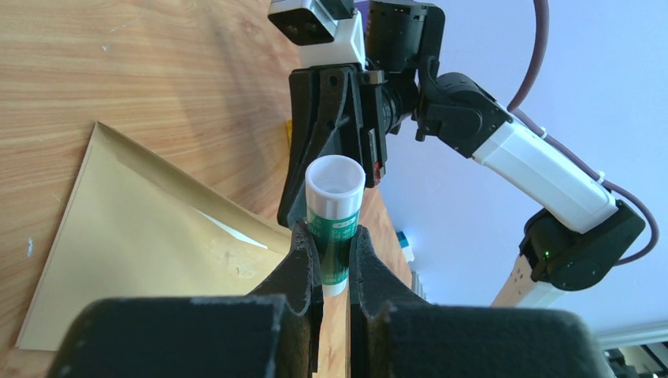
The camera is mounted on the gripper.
<question>How far away from the viewer does point (8, 252) sit?</question>
<answer>12.8 centimeters</answer>
<question>How far does point (473, 62) lie from the point of view of this shot?</question>
<answer>75.4 centimeters</answer>
<question>please estimate depth for point (632, 67)</question>
<answer>69.2 centimeters</answer>
<question>Which one is less deep in the scene, point (143, 262) or point (285, 268)?</question>
<answer>Point (285, 268)</answer>
